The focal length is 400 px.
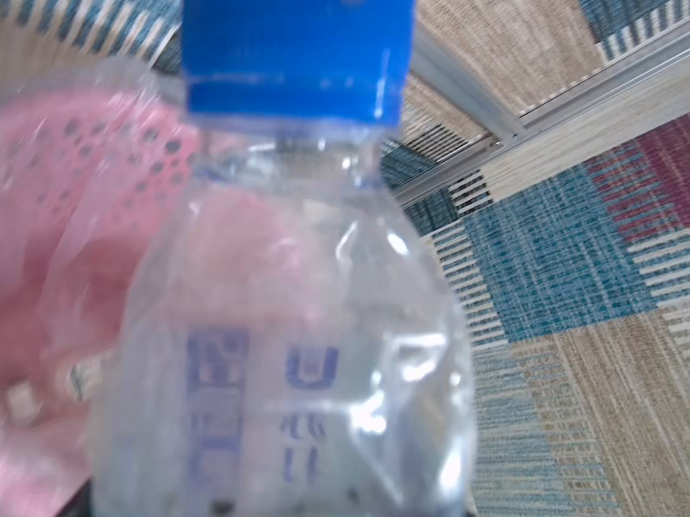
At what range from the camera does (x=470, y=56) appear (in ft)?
1.678

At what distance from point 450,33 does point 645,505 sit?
616 millimetres

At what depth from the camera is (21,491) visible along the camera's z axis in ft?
0.466

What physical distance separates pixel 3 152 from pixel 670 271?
2.425ft

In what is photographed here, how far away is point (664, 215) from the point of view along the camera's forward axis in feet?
2.042

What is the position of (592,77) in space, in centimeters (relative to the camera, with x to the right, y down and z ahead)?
(33.8, -24.0, 64.5)

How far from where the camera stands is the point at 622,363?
0.641 meters

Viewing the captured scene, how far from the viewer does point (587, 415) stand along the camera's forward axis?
0.663m

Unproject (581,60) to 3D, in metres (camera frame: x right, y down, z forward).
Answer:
(0.301, -0.245, 0.600)

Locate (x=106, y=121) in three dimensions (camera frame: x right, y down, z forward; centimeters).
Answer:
(-17.1, -9.2, 25.5)

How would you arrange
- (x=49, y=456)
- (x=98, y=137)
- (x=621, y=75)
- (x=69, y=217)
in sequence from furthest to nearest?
1. (x=621, y=75)
2. (x=69, y=217)
3. (x=98, y=137)
4. (x=49, y=456)

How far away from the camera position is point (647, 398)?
2.051 ft

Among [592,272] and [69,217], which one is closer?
[69,217]

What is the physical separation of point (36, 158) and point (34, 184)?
0.023 m

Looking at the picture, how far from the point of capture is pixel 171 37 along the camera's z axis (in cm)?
33.9

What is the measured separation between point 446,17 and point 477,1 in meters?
0.029

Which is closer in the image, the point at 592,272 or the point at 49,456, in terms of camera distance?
the point at 49,456

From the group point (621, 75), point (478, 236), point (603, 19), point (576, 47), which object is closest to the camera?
point (603, 19)

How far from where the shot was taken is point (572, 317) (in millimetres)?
675

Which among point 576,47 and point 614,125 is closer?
point 576,47

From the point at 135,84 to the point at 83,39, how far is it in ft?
0.370

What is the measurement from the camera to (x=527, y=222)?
0.715m

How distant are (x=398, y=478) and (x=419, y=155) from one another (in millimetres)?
700
